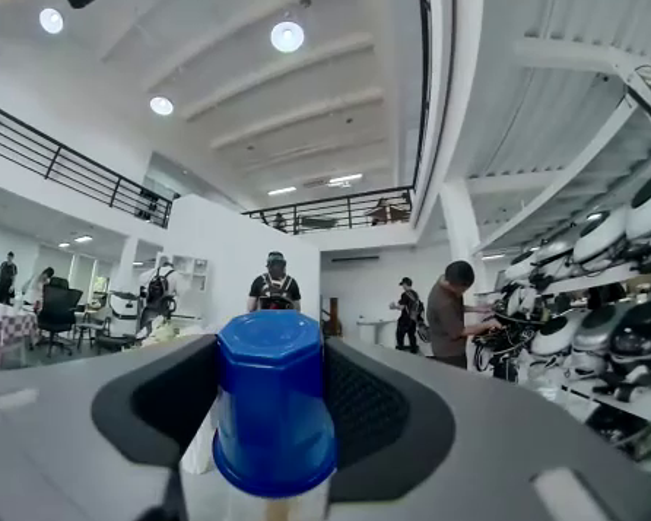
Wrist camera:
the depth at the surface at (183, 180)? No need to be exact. Looking through the camera, the surface at (183, 180) is about 5.9m away.
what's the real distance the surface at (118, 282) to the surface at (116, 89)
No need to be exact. The 3D distance between the surface at (118, 282) and the surface at (116, 89) comes to 4.7m.
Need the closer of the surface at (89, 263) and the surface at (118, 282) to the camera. Out of the surface at (89, 263) and the surface at (118, 282), closest to the camera is the surface at (118, 282).
